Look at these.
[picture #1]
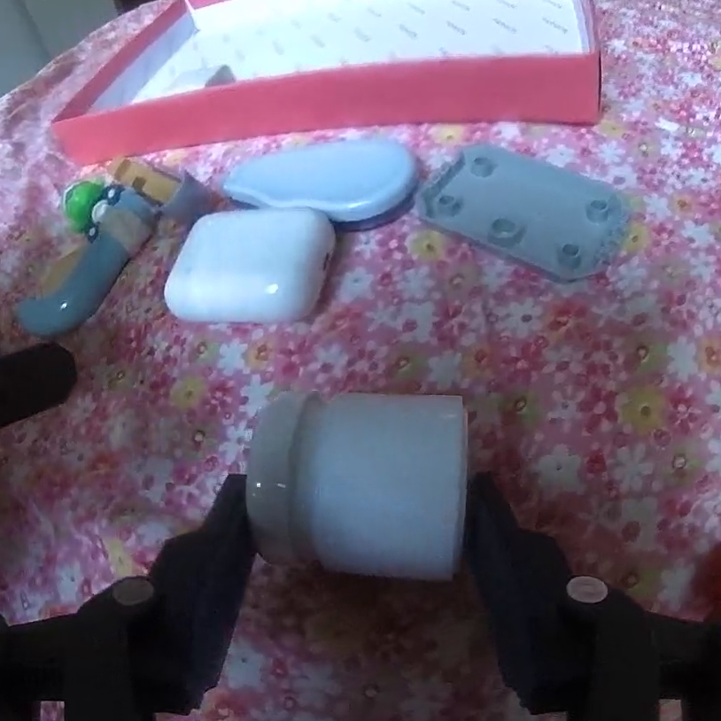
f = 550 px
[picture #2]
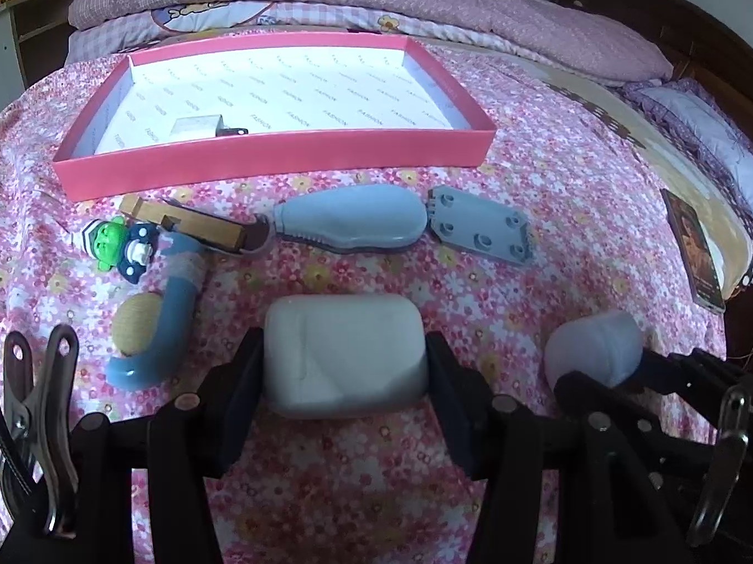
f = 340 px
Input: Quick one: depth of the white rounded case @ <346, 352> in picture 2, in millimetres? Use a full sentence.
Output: From the lens, the white rounded case @ <346, 352> in picture 2 is about 101 mm away.
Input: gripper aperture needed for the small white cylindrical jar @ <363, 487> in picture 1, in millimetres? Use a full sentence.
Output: The real width of the small white cylindrical jar @ <363, 487> in picture 1 is roughly 42 mm.
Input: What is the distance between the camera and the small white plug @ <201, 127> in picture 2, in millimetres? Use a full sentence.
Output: Along the camera's viewing axis, the small white plug @ <201, 127> in picture 2 is 171 mm out.
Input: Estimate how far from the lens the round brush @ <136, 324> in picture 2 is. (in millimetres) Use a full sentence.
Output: The round brush @ <136, 324> in picture 2 sits 118 mm from the camera.
